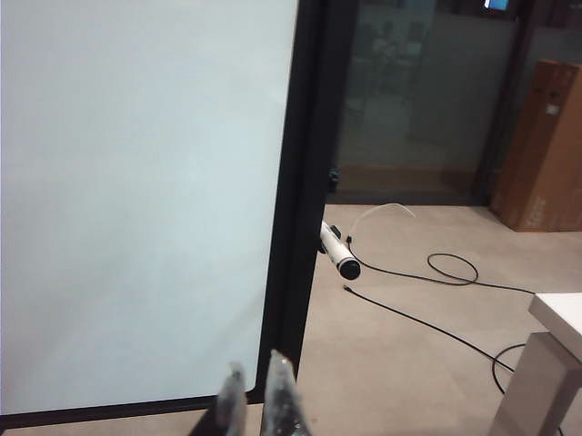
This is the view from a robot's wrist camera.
depth to the cardboard box: 2.37 metres
which nearer the spot at column 447, row 73 or the spot at column 417, row 370: the spot at column 417, row 370
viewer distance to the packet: not found
